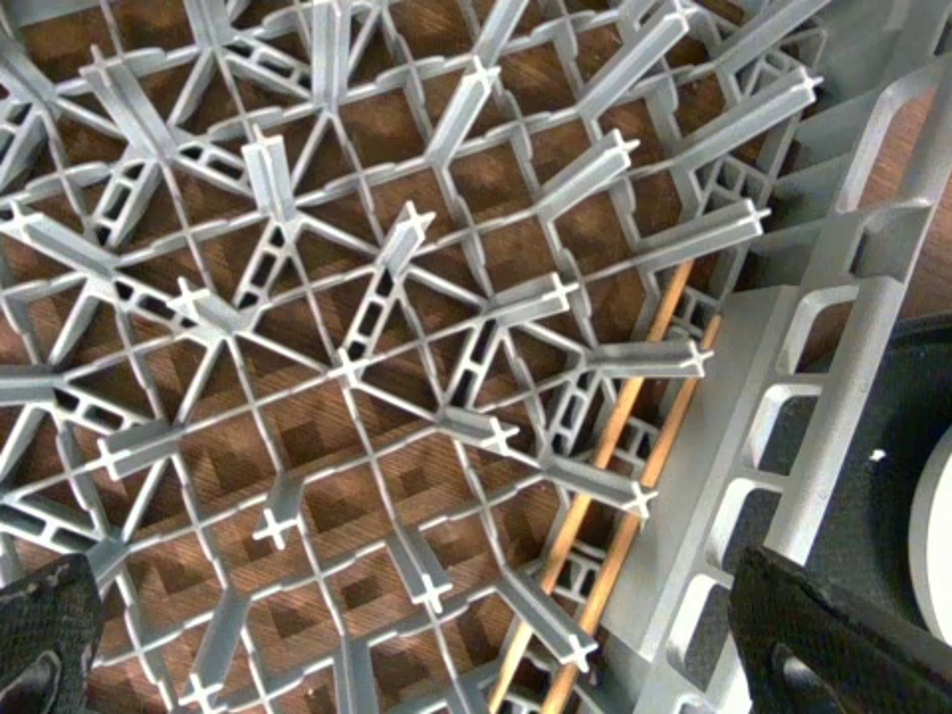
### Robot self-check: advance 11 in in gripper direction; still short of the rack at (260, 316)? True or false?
False

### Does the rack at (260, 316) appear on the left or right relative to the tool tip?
left

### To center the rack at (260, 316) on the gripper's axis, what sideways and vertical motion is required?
Left: 2.7 in and down: 1.3 in

